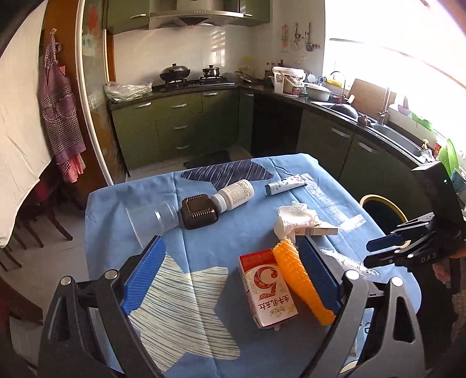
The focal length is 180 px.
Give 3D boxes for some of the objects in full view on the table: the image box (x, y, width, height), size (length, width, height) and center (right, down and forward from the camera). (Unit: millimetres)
1. dark brown plastic container: [181, 194, 37, 35], [65, 57, 29], [-69, 47, 346] mm
2. white pill bottle: [210, 179, 45, 35], [87, 34, 46], [1, 22, 364] mm

